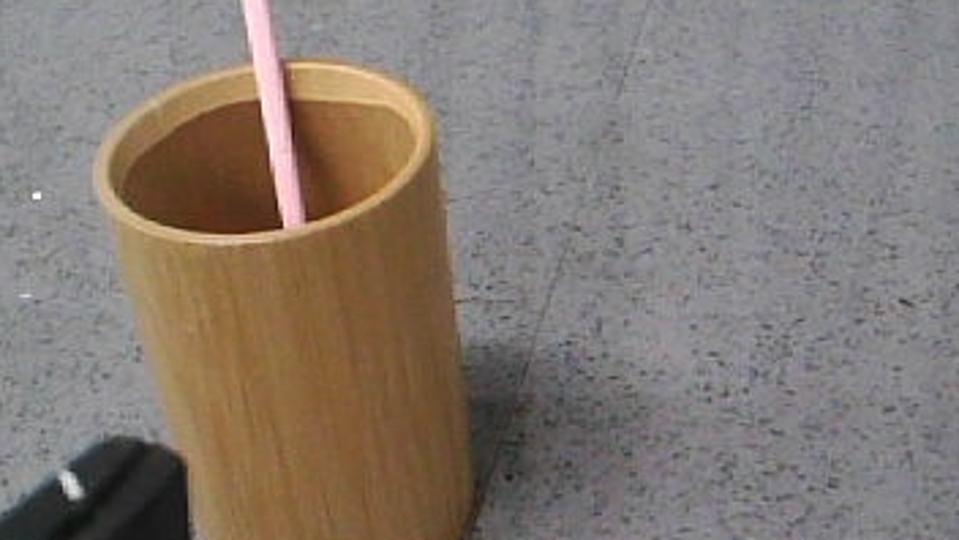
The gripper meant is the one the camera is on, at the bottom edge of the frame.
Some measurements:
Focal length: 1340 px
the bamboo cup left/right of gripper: Left
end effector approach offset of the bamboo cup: 181 mm
